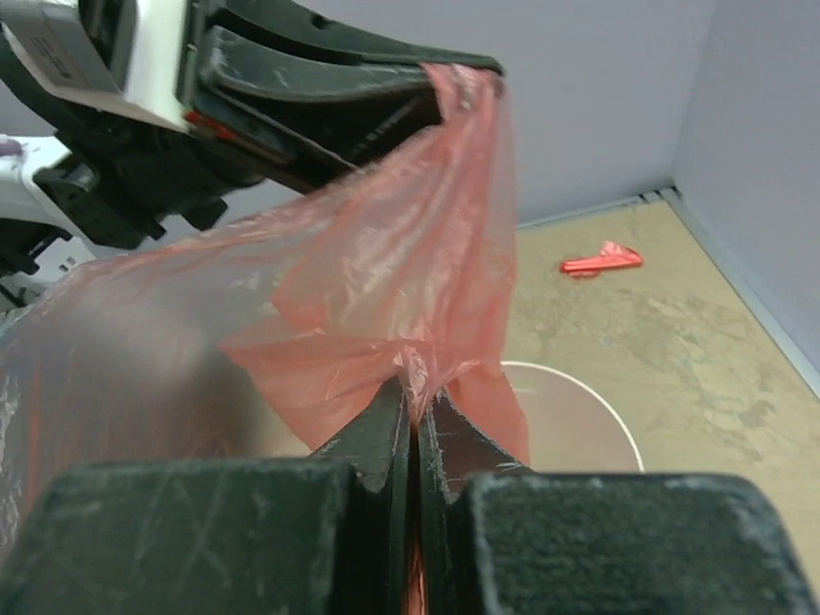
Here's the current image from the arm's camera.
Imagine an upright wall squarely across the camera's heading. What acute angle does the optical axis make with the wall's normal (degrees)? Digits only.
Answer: 49
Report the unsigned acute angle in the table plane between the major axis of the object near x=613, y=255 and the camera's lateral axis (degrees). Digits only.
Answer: 3
